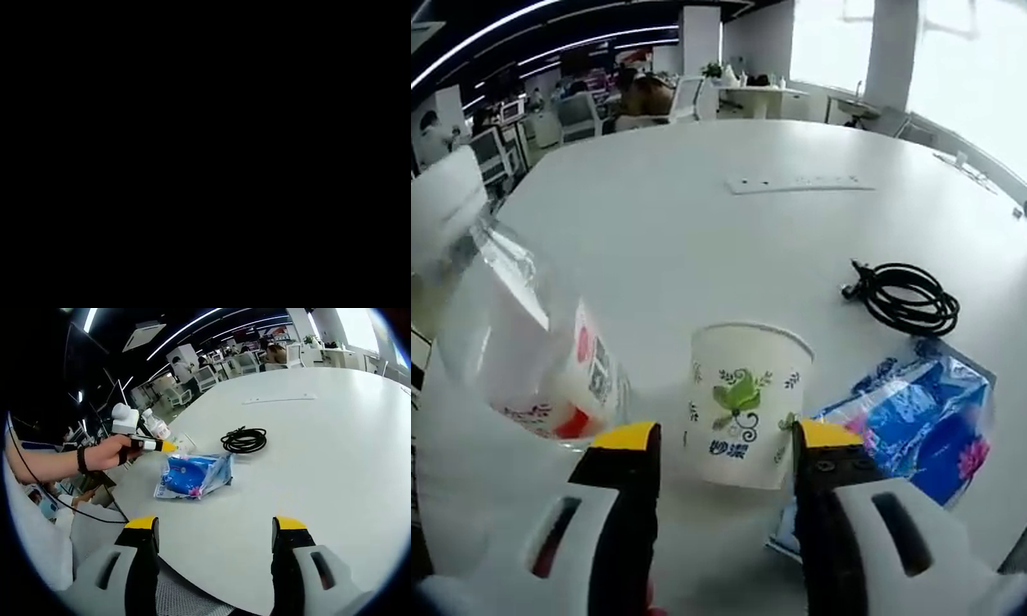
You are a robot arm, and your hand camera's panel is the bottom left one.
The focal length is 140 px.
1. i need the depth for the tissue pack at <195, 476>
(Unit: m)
Around 0.288 metres
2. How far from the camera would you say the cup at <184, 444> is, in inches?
Around 15.2 inches
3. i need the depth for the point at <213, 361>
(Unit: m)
Around 2.981 metres
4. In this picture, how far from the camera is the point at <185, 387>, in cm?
Around 318.0 centimetres
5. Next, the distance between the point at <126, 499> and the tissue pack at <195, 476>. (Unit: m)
Around 0.304 metres
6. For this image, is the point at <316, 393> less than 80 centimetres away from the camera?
Yes
